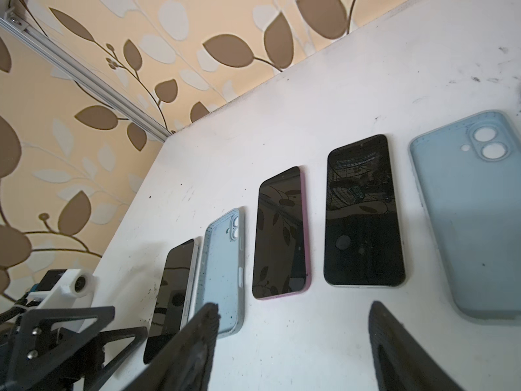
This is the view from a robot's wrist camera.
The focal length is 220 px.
Q: My fingers vs the phone at (363, 259): how far apart, left to right?
A: 6.4 centimetres right
Q: How far must the arm move sideways so the gripper is aligned with the case at (515, 258)?
A: 14.7 centimetres right
Q: Along the direction of approach, how far does the case at (515, 258) lie ahead of the tips?
A: 4.6 centimetres
